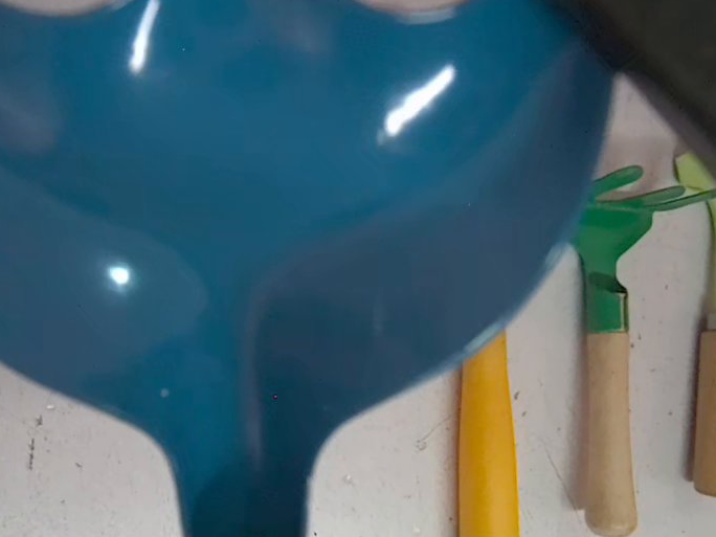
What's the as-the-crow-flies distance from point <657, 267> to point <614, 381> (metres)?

0.071 m

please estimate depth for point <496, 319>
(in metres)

0.079 m

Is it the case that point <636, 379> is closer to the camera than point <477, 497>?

no

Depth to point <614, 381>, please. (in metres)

0.343 m

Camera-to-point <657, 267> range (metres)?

0.385 m

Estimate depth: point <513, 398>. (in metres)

0.336 m

